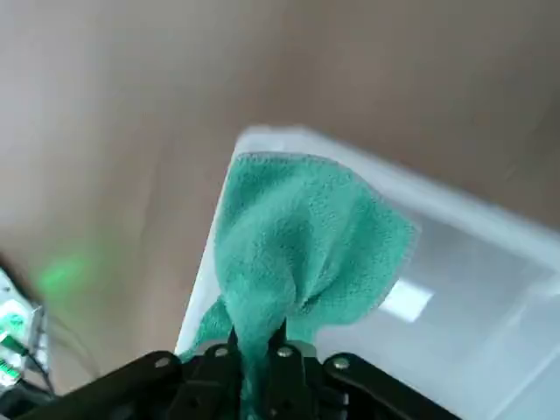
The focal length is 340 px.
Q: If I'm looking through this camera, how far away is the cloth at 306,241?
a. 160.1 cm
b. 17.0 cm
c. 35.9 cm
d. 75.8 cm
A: b. 17.0 cm
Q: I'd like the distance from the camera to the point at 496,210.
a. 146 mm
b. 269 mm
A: b. 269 mm
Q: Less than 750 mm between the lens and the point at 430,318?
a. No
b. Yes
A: b. Yes
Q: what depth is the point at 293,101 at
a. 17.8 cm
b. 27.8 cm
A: b. 27.8 cm
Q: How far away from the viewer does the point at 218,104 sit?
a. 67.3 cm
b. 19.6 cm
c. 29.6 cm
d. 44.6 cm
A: c. 29.6 cm
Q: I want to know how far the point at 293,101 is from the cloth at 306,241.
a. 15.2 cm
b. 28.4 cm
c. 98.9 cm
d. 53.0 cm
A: a. 15.2 cm
